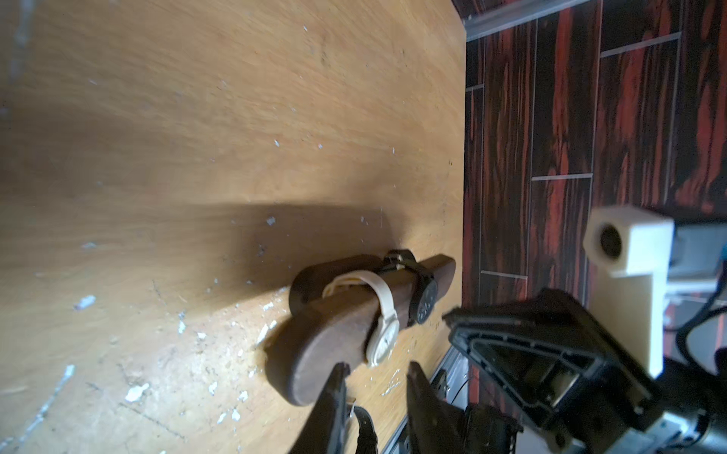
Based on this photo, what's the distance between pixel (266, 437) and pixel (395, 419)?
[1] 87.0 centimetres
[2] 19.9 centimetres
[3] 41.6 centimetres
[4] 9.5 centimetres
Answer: [2]
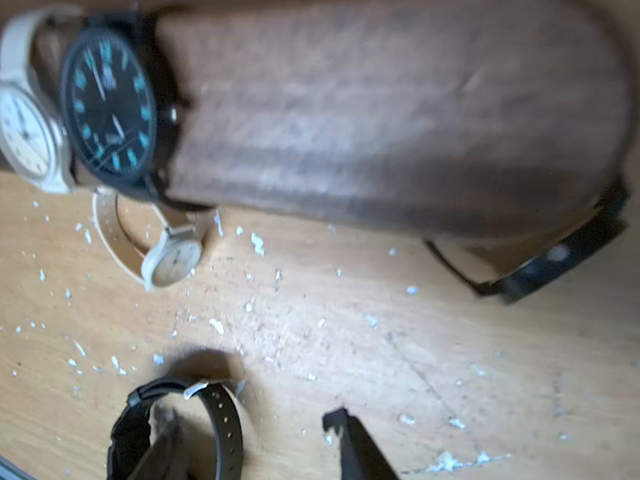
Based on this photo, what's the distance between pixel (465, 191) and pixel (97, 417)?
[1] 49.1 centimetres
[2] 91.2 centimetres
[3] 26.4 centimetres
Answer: [3]
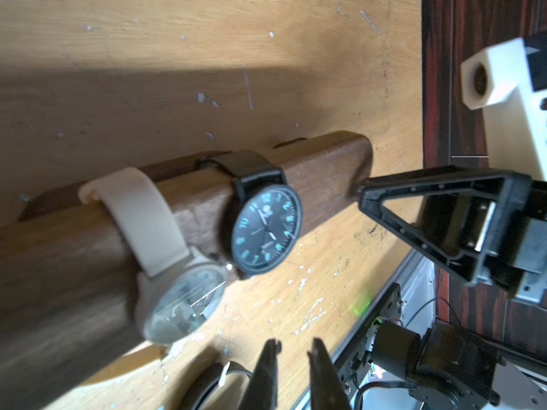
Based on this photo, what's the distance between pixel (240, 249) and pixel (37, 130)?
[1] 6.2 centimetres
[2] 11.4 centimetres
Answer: [2]
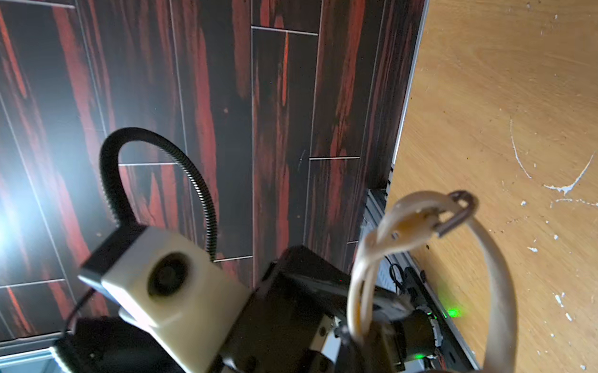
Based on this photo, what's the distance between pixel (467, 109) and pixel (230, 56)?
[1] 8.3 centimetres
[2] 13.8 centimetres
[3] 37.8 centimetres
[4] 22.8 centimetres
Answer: [3]
